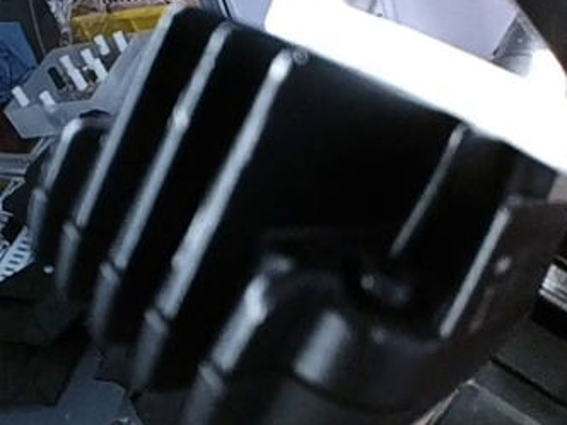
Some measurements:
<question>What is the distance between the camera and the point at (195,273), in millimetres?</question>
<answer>approx. 33 millimetres</answer>
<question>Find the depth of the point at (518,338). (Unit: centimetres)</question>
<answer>approx. 9.4 centimetres</answer>
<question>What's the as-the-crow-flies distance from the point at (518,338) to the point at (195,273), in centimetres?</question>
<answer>approx. 7.8 centimetres</answer>
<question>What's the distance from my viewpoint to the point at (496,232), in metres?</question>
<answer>approx. 0.038 metres</answer>
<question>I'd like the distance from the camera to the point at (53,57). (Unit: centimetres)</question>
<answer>approx. 86.3 centimetres</answer>
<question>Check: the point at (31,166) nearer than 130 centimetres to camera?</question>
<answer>yes</answer>
